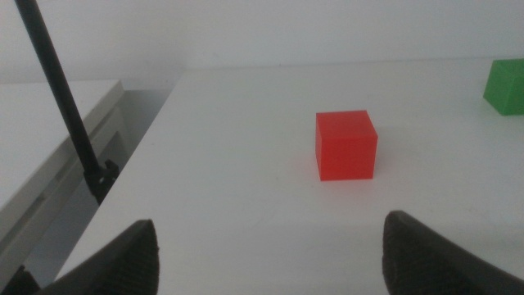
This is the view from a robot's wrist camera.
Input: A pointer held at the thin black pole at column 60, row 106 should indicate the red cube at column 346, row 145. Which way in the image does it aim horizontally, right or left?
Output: Right
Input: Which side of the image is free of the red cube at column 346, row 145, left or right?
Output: Left
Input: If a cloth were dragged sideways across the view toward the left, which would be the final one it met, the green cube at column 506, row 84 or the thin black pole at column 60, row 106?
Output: The thin black pole
